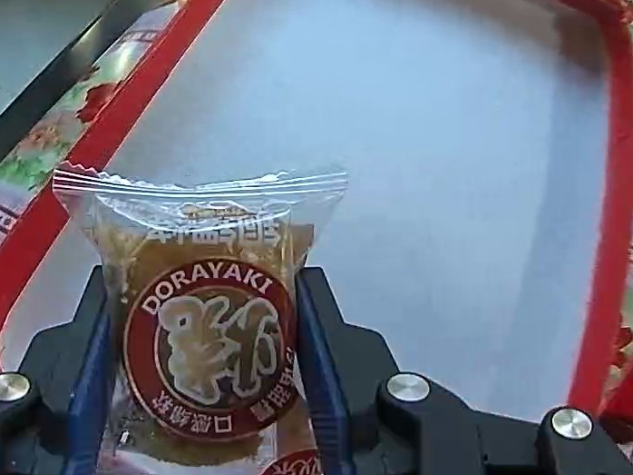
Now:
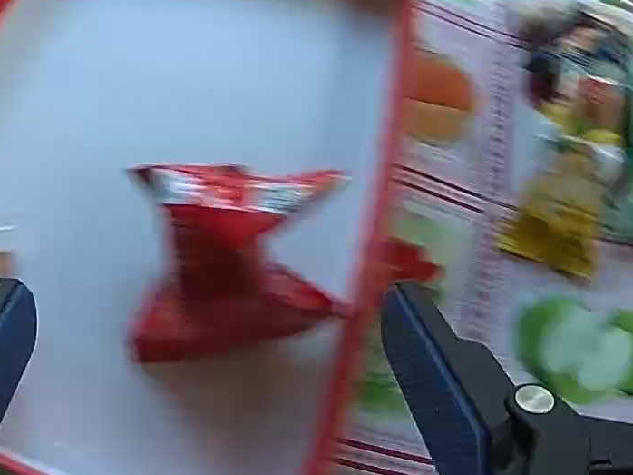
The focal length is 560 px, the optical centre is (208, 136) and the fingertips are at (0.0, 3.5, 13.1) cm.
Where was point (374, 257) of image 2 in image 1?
[602, 317]
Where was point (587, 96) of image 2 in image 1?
out of view
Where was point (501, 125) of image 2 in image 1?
out of view
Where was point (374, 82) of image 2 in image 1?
[596, 142]
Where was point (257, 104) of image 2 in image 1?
[484, 144]
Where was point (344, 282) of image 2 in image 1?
[566, 340]
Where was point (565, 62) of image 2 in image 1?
out of view
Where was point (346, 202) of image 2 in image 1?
[568, 258]
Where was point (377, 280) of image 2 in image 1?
[606, 341]
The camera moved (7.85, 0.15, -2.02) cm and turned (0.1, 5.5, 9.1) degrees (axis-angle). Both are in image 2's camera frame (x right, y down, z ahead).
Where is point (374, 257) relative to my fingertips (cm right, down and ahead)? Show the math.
Match in image 1: (602, 317)
Lens distortion: too large to triangulate
Depth by eye ≈ 19.2 cm
Right of the camera ≈ 6.0 cm
Down from the camera ≈ 4.4 cm
From the fingertips = (right, down, depth) − fingertips = (6.0, 4.4, 19.2) − (0.0, 3.5, 13.1) = (6.0, 0.9, 6.1) cm
Would closing now pinch that exact spot? no
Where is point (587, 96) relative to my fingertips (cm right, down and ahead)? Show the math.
Match in image 1: out of view, so can't triangulate
Depth by eye ≈ 23.3 cm
Right of the camera ≈ 19.0 cm
Down from the camera ≈ -2.0 cm
From the fingertips = (right, down, depth) − fingertips = (19.0, -2.0, 23.3) − (0.0, 3.5, 13.1) = (19.0, -5.5, 10.2) cm
Would closing now pinch that exact spot? no
